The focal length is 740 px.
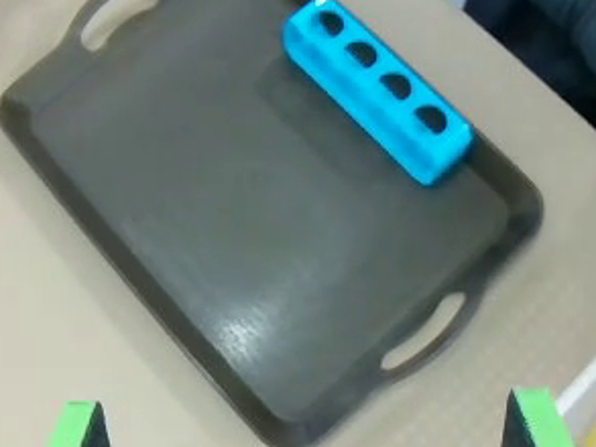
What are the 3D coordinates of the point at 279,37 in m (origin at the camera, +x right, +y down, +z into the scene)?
(-0.016, -0.163, 0.633)

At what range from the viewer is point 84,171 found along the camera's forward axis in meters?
0.602

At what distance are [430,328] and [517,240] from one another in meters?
0.096

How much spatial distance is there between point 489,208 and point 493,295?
2.80 inches

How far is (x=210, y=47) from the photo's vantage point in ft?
2.071

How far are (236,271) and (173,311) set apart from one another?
5.8cm

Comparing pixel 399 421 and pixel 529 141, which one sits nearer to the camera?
pixel 399 421

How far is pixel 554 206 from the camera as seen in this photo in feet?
1.923

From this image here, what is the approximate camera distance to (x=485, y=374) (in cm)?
55.0

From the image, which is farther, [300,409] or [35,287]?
[35,287]

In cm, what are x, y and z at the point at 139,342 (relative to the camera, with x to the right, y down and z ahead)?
(-12.4, 9.4, 56.6)

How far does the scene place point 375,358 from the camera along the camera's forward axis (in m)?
0.551

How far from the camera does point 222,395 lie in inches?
20.77

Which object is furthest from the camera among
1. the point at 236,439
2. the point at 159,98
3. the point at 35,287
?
the point at 159,98

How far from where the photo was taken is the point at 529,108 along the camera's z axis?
24.07 inches

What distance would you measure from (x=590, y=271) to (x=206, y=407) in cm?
32.4

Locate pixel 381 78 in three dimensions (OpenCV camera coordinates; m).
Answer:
(0.064, -0.112, 0.558)

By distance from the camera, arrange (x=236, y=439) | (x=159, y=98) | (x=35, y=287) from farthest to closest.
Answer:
(x=159, y=98), (x=35, y=287), (x=236, y=439)

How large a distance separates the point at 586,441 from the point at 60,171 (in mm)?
478

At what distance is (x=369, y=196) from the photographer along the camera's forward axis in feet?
1.931

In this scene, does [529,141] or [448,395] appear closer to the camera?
[448,395]

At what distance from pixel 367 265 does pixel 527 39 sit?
327mm

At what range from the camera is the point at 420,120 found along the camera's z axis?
55.9 centimetres
